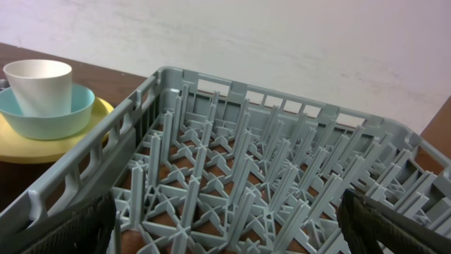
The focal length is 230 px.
the white cup from fingertips, gripper axes: Left by 272mm, then up by 4mm, then forward by 272mm.
the light blue bowl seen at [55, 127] fingertip range: 315mm.
the round yellow plate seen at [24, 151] forward distance from tips along the gripper's pointing direction: 183mm.
